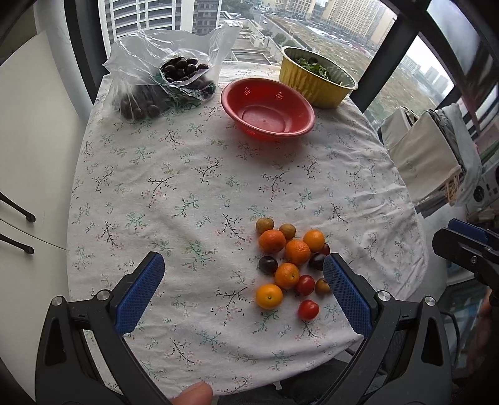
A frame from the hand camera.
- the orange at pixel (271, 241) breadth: 4 centimetres
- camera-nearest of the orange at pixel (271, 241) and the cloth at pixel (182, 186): The orange
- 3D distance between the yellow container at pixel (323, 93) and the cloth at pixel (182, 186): 42 centimetres
